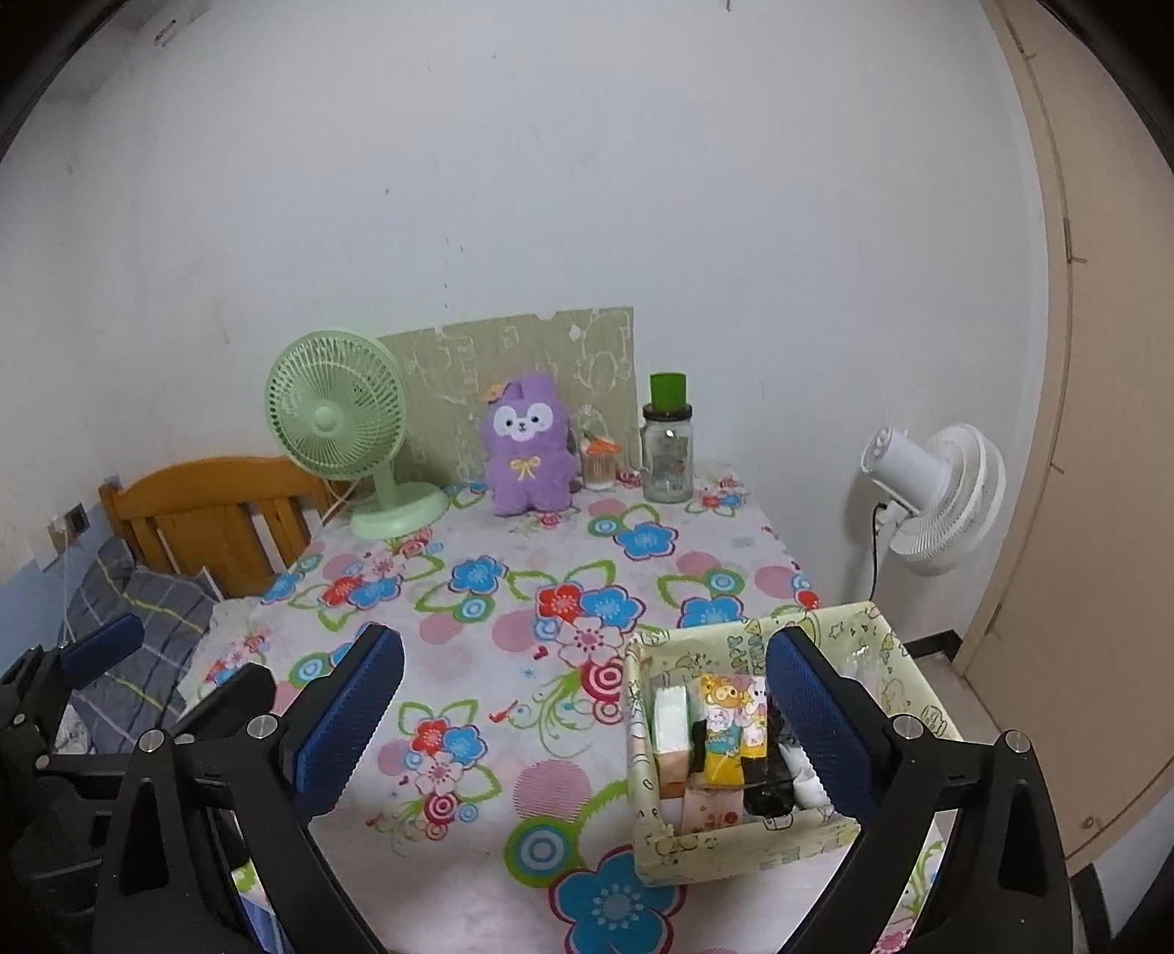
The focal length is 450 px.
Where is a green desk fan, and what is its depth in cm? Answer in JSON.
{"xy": [345, 433], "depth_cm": 52.7}
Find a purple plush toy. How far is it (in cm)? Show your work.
Position in the image: (525, 444)
Edge pixels: (485, 446), (569, 442)
Apparent size = √((569 − 485)² + (446 − 442)²) = 84 px
Physical size ≈ 12.9 cm
Distance = focal length × physical size / apparent size = 450 × 12.9 / 84 = 69.1 cm
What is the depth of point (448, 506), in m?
0.722
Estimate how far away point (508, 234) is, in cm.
61.7
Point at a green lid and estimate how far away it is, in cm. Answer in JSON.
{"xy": [668, 392], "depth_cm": 60.5}
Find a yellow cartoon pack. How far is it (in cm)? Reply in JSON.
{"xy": [723, 734], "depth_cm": 23.4}
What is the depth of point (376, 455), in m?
0.569
